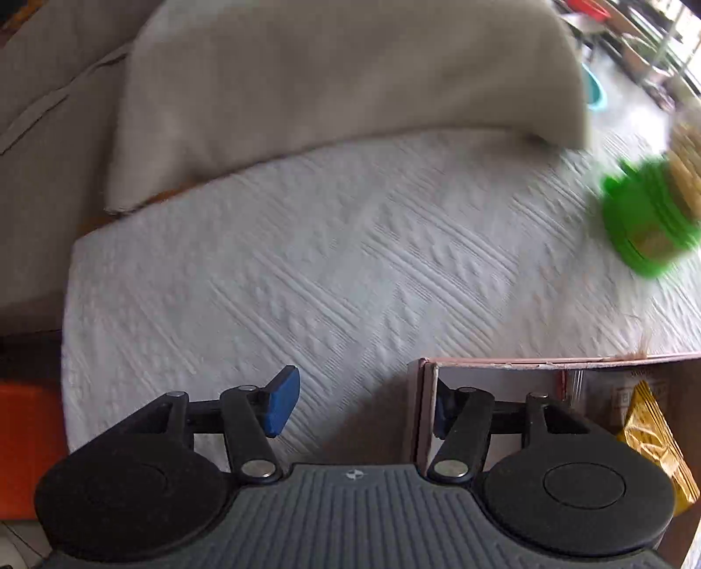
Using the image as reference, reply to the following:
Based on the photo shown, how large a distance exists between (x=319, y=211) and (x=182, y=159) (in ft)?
0.345

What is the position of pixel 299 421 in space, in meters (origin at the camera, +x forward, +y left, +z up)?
(0.179, 0.033, -0.074)

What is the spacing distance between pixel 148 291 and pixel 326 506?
0.215m

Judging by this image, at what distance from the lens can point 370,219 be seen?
212 mm

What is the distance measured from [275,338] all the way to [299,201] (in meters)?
0.094

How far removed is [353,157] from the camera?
21.7 centimetres

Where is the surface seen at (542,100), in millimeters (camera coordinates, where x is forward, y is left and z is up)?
(160, -122, 128)

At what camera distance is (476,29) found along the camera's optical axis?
123mm

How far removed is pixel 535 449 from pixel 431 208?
0.180m

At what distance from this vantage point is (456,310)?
19.2cm

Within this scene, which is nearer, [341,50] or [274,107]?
[341,50]

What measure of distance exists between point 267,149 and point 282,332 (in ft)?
0.396

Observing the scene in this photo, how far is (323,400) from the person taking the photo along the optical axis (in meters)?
0.181

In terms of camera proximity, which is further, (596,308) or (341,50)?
(596,308)

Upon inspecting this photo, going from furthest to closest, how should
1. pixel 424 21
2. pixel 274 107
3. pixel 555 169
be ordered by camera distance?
pixel 555 169 → pixel 274 107 → pixel 424 21

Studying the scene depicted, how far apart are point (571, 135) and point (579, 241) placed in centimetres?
7.8

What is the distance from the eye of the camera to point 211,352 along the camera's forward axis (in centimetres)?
19.1

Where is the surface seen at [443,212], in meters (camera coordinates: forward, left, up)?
(0.210, -0.059, 0.055)

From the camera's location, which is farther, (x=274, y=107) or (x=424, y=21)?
(x=274, y=107)

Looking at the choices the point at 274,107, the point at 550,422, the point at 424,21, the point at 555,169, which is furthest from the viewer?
the point at 555,169

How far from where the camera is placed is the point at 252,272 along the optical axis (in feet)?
0.670

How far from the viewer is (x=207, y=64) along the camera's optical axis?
5.06 inches

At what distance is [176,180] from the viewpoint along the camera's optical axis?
20.3 cm
